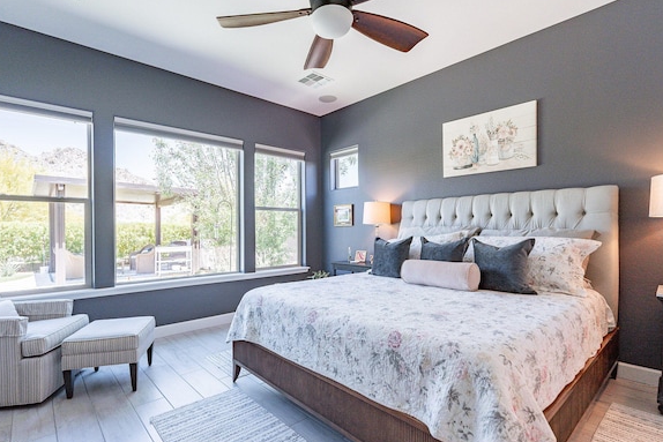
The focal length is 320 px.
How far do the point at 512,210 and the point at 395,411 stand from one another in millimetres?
2419

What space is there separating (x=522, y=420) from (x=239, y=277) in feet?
12.0

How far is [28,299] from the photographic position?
277 centimetres

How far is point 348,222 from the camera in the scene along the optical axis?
4.91 meters

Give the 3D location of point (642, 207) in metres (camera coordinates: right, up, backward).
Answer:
(2.45, 0.11, -2.60)

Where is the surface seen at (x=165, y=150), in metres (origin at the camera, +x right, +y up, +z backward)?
(-2.03, 0.86, -3.83)

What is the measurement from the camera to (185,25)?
2889mm

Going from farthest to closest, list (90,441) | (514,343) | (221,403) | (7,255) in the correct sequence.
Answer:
(7,255) > (221,403) > (90,441) > (514,343)

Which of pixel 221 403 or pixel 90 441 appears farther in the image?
pixel 221 403

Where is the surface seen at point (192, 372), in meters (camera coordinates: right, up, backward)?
(-1.20, -1.30, -2.69)

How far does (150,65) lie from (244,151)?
1430mm

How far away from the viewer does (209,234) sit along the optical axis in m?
4.18

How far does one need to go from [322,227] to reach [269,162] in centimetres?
140

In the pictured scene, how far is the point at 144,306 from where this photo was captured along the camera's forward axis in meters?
3.49

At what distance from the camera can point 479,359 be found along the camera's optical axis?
4.05ft

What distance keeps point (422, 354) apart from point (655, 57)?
10.00ft

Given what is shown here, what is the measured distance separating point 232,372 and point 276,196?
2792 millimetres

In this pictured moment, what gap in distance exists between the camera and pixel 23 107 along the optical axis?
9.49 feet

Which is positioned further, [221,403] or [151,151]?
[151,151]

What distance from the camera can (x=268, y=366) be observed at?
7.41 ft

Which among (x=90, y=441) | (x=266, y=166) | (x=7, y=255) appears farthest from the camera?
(x=266, y=166)

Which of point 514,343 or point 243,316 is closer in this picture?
point 514,343

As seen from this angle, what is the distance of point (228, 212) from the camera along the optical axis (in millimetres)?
4365
